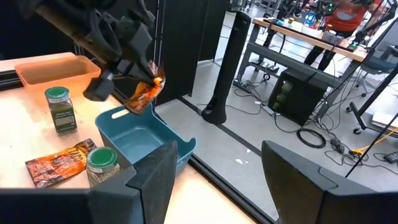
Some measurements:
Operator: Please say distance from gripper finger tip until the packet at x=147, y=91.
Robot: From the end effector fingertips to the packet at x=147, y=91 it is 12.1 inches.
